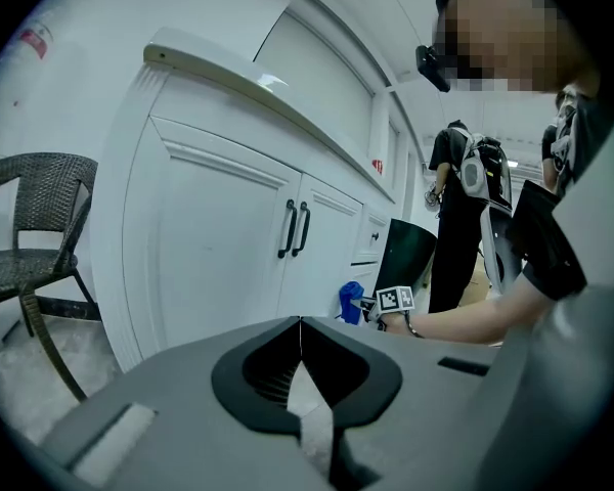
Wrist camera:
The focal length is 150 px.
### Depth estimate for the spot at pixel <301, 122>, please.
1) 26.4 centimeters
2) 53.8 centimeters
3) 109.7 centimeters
1) 26.4 centimeters

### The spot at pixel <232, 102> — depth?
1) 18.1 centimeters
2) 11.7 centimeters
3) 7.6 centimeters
1) 18.1 centimeters

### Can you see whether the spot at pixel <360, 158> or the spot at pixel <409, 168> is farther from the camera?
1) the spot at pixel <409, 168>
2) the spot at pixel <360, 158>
1) the spot at pixel <409, 168>

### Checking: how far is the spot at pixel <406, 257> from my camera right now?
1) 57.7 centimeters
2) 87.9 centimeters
2) 87.9 centimeters

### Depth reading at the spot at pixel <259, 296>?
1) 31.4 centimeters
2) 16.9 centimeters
1) 31.4 centimeters

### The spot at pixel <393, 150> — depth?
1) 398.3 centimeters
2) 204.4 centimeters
2) 204.4 centimeters

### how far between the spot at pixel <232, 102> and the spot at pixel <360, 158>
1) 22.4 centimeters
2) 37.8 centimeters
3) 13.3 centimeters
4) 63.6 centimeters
2) 37.8 centimeters

